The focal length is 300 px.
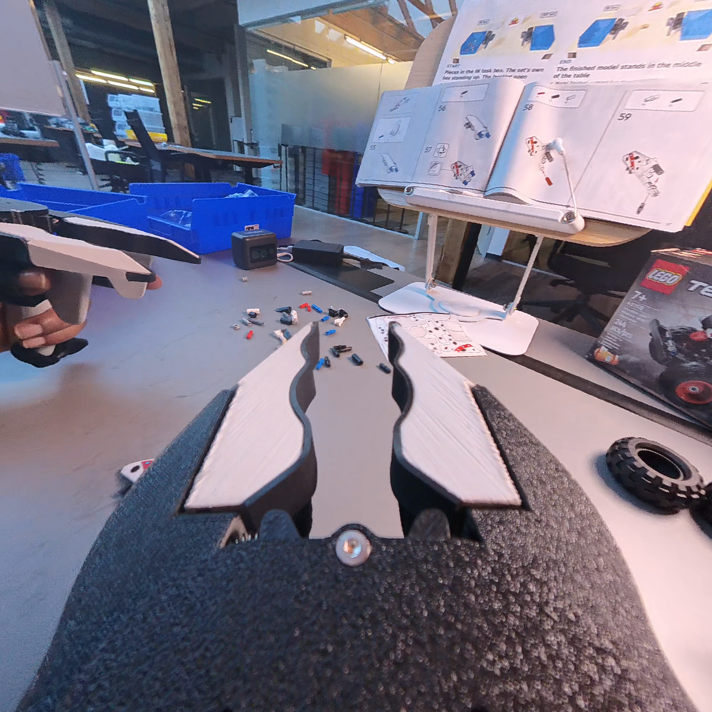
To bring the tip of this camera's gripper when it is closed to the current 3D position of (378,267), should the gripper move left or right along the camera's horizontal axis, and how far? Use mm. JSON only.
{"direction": "right", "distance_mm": 48}

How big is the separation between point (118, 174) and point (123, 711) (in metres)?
2.853

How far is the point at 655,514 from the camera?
218 mm

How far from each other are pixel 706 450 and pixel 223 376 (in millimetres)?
464

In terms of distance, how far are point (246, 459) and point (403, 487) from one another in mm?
39

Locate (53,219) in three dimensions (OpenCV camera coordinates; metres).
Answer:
(-0.236, -0.107, 0.234)

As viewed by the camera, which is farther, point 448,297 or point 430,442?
point 448,297

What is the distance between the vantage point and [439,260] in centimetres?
263.5

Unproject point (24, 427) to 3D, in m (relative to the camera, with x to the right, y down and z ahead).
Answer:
(-0.254, 0.055, 0.229)

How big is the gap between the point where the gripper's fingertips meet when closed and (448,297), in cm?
41.5

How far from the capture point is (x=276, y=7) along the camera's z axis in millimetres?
4118

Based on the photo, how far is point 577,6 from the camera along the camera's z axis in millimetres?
319

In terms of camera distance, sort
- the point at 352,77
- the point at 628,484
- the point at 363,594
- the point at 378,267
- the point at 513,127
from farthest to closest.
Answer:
the point at 352,77 → the point at 378,267 → the point at 513,127 → the point at 628,484 → the point at 363,594

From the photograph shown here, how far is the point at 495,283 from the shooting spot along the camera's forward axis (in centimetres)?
288.2

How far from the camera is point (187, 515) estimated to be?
60mm

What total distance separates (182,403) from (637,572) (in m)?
0.349

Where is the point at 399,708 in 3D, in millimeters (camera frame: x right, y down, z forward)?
(5, 43, 37)

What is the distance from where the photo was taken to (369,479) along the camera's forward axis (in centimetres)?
22.1

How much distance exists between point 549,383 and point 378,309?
9.81 inches

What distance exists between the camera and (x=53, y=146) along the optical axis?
1990mm

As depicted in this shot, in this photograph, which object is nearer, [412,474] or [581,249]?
[412,474]

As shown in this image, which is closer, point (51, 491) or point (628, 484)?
point (51, 491)

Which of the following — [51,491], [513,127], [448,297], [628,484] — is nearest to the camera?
[51,491]

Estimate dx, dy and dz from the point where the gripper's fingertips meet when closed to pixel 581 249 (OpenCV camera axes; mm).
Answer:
(1474, -684, 1798)

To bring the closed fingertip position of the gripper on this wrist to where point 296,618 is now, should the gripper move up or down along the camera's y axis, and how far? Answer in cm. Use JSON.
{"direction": "down", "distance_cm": 5.3}

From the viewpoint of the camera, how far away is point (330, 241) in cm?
361.2

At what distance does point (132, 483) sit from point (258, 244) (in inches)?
17.94
